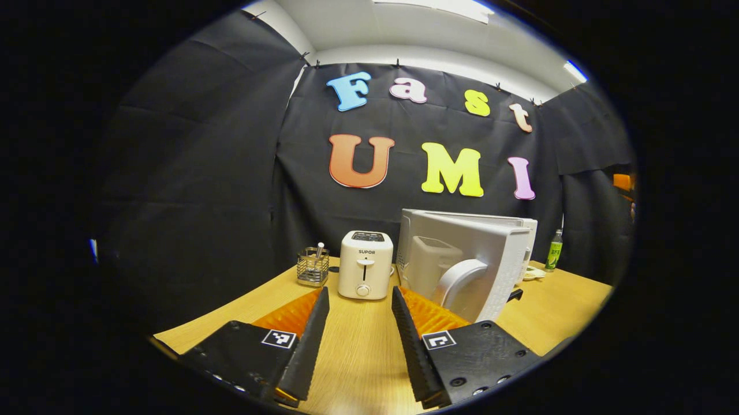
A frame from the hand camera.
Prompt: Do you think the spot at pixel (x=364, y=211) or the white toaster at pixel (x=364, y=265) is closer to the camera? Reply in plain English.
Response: The white toaster at pixel (x=364, y=265) is closer.

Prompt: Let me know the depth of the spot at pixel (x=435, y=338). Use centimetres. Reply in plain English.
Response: Approximately 6.0 cm.

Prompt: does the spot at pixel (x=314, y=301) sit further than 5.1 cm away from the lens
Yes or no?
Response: yes

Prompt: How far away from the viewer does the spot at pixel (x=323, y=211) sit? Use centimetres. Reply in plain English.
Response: It's roughly 79.3 cm from the lens.

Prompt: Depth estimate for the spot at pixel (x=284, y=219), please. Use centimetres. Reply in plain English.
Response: Looks like 78.6 cm.

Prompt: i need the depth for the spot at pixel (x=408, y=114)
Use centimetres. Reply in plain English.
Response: That's 84.2 cm.

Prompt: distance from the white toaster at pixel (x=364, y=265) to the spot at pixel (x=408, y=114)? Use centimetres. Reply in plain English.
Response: Roughly 88.3 cm in a straight line.

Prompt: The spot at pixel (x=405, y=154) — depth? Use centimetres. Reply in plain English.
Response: The spot at pixel (x=405, y=154) sits about 83.8 cm away.

